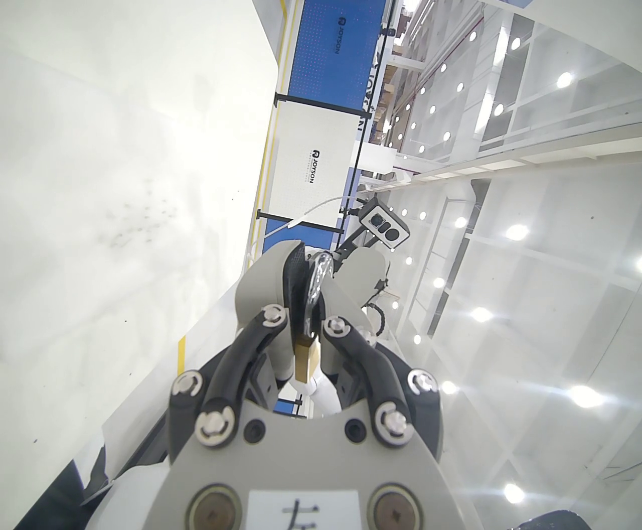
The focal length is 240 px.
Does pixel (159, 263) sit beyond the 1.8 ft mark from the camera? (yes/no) No
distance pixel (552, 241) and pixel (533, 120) Approximately 12.0 ft
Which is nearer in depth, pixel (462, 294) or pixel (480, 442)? Pixel (480, 442)
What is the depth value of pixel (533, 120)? Approximately 21.8 ft
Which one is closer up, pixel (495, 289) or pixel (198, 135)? Pixel (198, 135)
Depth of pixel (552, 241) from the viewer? Approximately 21.7 ft
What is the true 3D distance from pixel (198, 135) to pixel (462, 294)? Approximately 33.9 ft
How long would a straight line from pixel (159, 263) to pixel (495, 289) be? Approximately 32.6 ft
